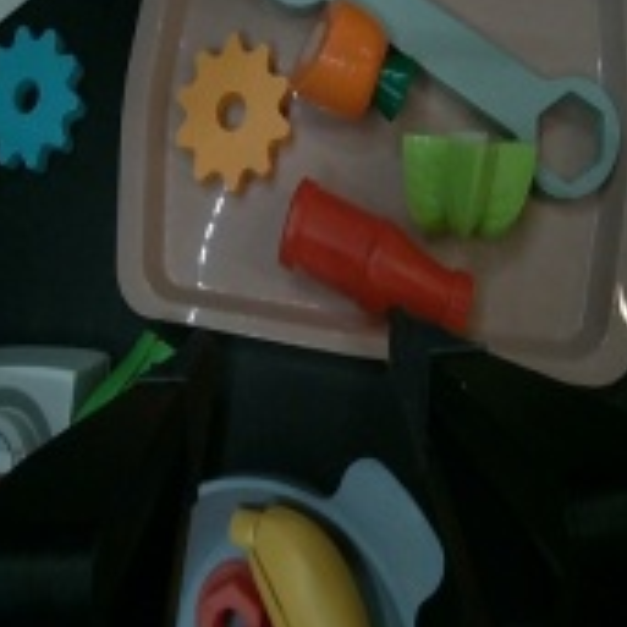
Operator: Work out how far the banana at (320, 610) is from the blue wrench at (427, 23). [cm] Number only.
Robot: 18.2
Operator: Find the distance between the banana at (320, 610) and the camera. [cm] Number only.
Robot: 20.4
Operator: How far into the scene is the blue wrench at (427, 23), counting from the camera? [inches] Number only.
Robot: 9.6
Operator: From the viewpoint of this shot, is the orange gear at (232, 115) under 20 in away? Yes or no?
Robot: yes
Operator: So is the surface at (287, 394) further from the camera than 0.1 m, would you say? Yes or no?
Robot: yes
